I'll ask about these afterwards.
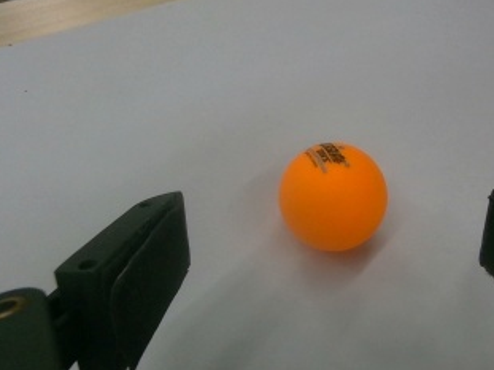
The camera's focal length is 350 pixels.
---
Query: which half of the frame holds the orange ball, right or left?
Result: Right.
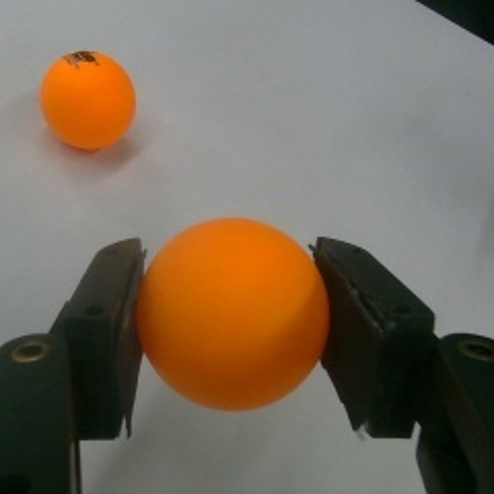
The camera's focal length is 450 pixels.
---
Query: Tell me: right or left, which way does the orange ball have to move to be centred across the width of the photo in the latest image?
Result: Right.
